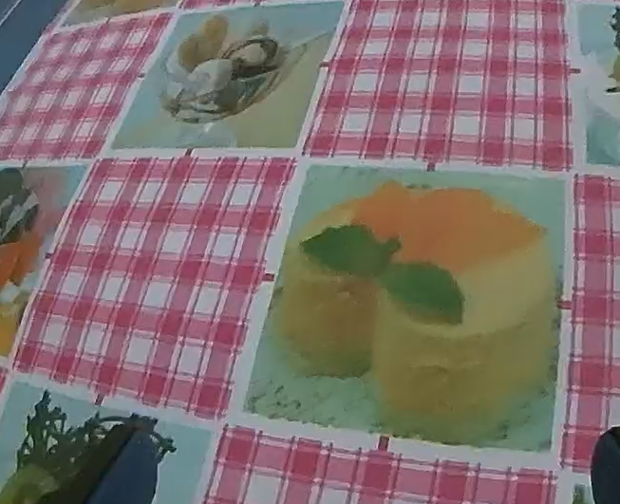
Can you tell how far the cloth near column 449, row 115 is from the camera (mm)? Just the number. 257
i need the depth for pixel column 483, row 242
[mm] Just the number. 220
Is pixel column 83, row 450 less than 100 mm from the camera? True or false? False.
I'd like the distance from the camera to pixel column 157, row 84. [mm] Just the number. 326
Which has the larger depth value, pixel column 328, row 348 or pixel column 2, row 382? pixel column 2, row 382
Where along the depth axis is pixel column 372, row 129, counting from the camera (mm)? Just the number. 264
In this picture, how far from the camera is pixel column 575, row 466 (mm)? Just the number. 170
